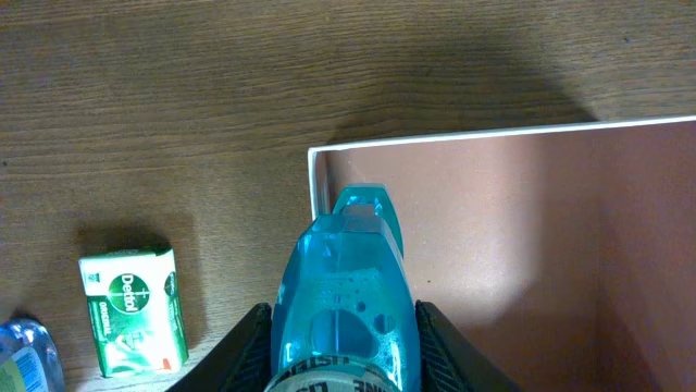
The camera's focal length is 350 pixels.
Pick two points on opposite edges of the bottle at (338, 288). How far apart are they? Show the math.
Real size ≈ 3.1 cm
Edges: (280, 288), (408, 288)
Apparent size = 408 - 280 = 128 px
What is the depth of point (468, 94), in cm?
23.8
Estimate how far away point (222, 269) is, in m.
0.26
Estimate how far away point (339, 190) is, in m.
0.25
